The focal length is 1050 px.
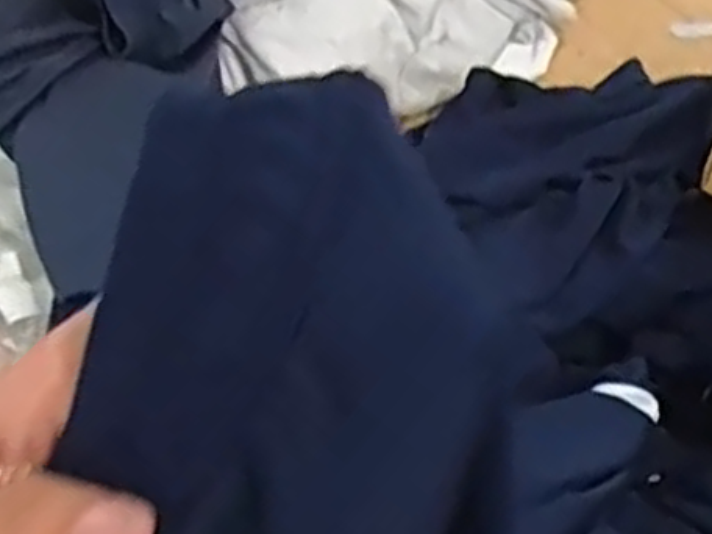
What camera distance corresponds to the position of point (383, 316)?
0.649 feet

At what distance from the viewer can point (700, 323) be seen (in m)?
0.72

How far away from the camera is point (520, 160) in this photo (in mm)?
822

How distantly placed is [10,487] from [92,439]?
1.8 centimetres

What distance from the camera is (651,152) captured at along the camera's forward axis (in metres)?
0.86

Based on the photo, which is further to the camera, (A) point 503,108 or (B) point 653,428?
(A) point 503,108

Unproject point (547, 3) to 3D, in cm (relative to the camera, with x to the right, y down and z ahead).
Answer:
(20.2, -28.0, 109.6)

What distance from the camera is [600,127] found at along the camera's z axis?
0.86 m

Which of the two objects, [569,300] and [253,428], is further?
[569,300]

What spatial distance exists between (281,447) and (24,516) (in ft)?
0.16

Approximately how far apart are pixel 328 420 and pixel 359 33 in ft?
2.77

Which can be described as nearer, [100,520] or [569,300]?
[100,520]

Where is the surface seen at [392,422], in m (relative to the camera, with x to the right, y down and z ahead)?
(0.007, 0.029, 0.194)

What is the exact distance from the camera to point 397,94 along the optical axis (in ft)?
3.36

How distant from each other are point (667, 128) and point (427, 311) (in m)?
0.73

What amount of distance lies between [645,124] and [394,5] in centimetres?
28.5

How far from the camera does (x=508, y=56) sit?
3.527 feet

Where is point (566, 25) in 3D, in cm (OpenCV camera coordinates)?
(22.8, -26.3, 112.1)

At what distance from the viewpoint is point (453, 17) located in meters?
1.04

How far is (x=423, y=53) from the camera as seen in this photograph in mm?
1028

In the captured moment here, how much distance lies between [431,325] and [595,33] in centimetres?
101.1

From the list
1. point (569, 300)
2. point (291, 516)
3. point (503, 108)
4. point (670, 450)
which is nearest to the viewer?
point (291, 516)

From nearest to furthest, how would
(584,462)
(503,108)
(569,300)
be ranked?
(584,462), (569,300), (503,108)
